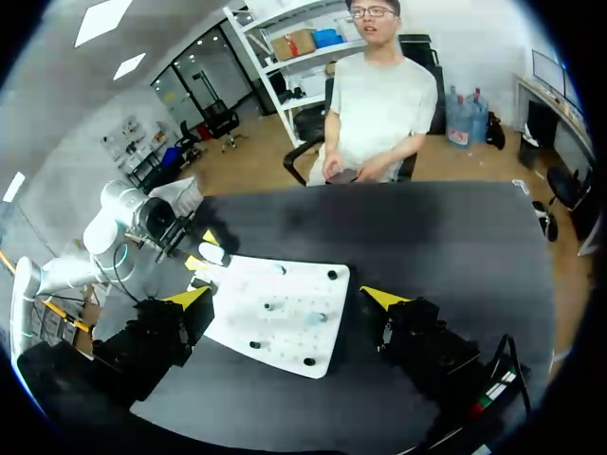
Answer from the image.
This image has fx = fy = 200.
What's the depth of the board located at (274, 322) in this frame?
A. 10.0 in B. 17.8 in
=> A.
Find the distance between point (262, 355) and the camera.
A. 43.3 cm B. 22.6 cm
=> B.
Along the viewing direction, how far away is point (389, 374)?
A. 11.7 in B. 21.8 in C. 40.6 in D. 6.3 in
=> D.
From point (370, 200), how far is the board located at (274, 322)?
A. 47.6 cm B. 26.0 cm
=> B.
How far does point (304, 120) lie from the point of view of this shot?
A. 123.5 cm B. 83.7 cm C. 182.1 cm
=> C.
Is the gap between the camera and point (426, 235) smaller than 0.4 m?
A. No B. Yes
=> B.
